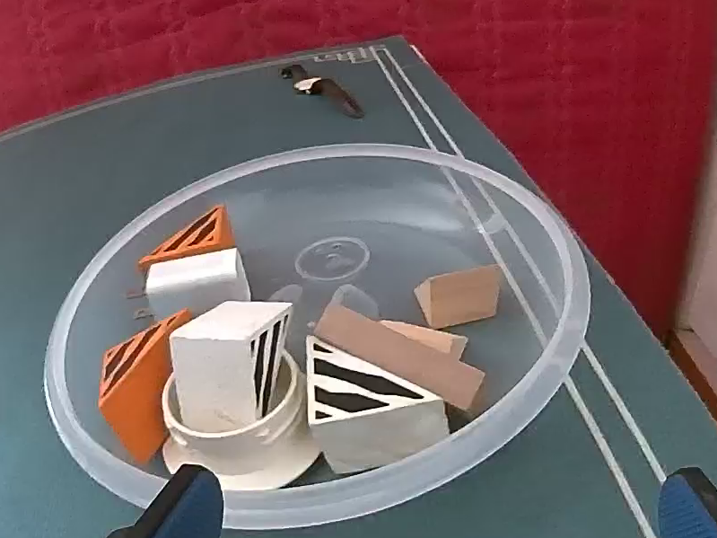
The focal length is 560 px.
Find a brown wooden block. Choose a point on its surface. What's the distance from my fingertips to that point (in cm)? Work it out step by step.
Where the fingertips would meet: pixel (442, 466), depth ~ 12.9 cm
Brown wooden block: pixel (344, 329), depth ~ 18.4 cm
Ahead = object depth - fingertip depth = 18.4 - 12.9 = 5.5 cm
Right of the fingertips ~ -3.3 cm
Down from the fingertips ~ -3.1 cm
Distance = sqrt(ahead**2 + right**2 + down**2) = sqrt(5.5**2 + (-3.3)**2 + (-3.1)**2) = 7.1 cm
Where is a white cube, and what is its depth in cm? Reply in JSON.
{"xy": [229, 348], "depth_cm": 16.5}
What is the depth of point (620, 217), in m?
0.87
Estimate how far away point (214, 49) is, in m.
0.60
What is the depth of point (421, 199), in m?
0.29
